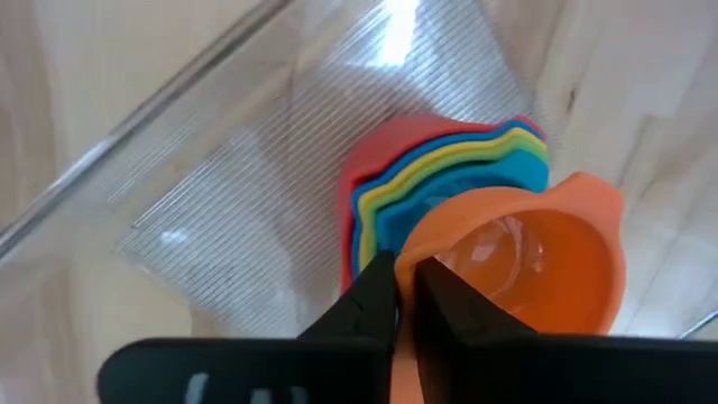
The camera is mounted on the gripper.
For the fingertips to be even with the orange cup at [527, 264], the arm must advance 2.5cm.
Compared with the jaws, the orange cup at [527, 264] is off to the right.
